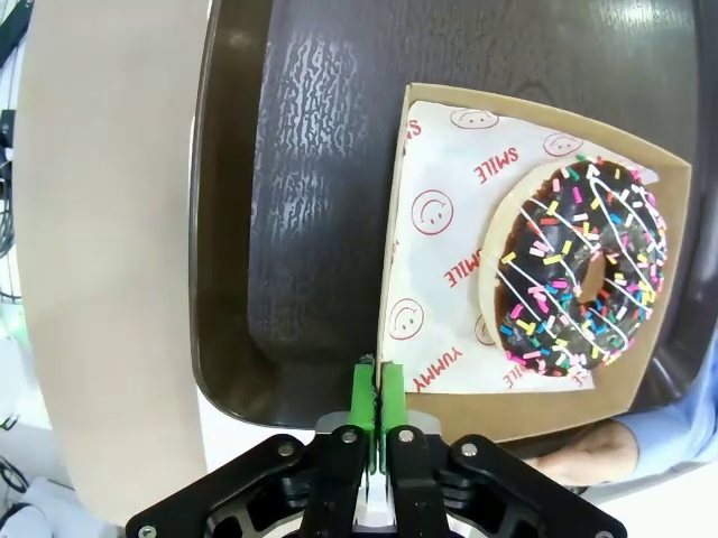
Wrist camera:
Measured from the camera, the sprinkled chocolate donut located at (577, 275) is 16.2 centimeters away.
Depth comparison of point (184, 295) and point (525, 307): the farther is point (184, 295).
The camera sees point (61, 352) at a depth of 38.5 centimeters.
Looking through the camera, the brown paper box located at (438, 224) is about 18.3 centimeters away.
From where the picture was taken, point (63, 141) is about 32.5 centimeters away.
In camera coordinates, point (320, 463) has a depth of 9.4 centimeters.
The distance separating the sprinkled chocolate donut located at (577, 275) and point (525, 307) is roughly 2.8 centimeters.
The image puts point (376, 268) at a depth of 20.0 centimeters.
